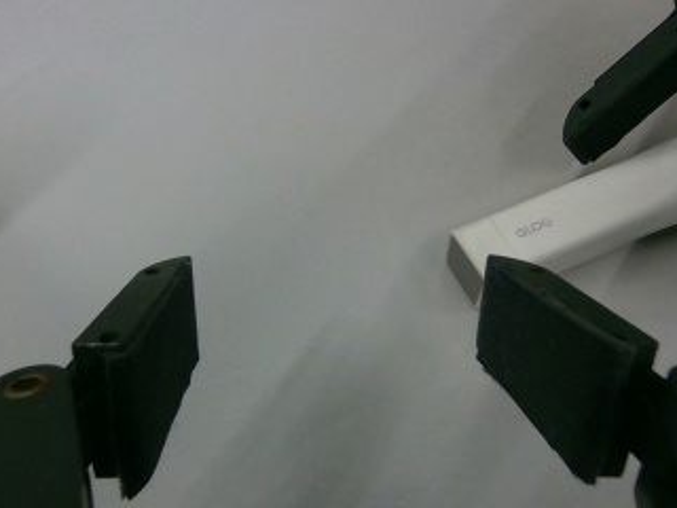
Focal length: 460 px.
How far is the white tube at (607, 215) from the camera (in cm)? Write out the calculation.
True span ≈ 2.2 cm
Opposite edges: (590, 175), (619, 243)
Span in the image = √((619 - 590)² + (243 - 175)²) = 74 px
Distance from the camera = focal length · true span / span in the image = 460 · 2.2 / 74 = 13.7 cm
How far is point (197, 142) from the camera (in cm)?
19.8
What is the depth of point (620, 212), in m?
0.129
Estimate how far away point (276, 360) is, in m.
0.142
